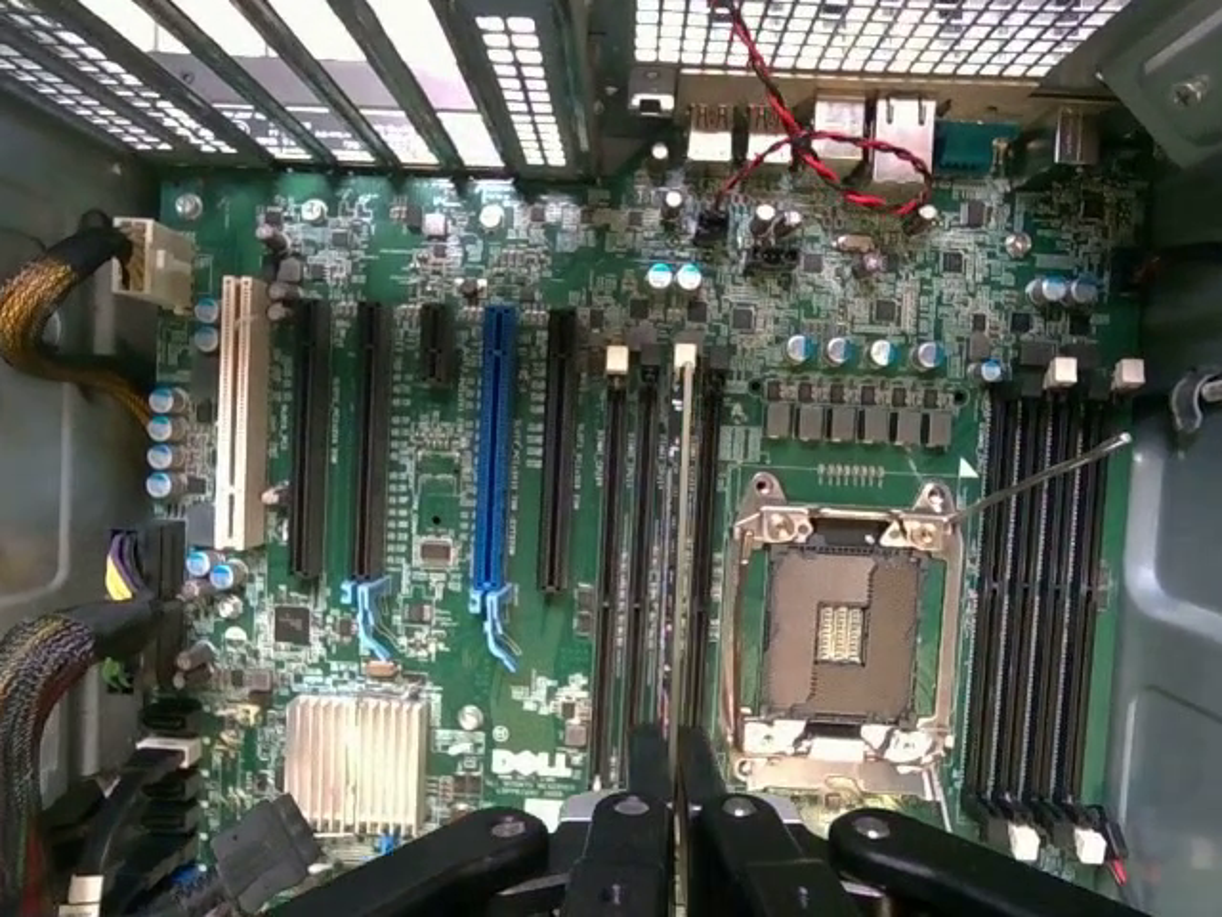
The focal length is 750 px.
Does the silver finned heatsink sit sideways between the CPU socket and the image's left edge?
Yes

If someone blew on the silver finned heatsink from the side facing away from the middle of the photo, which way would it drift in the image, right or left?
Right

Could the robot's hand more easily wrap fully around the CPU socket than around the silver finned heatsink?
No

If both were moved onto an empty tray, which would take up less of its surface, the CPU socket or the silver finned heatsink?
The silver finned heatsink

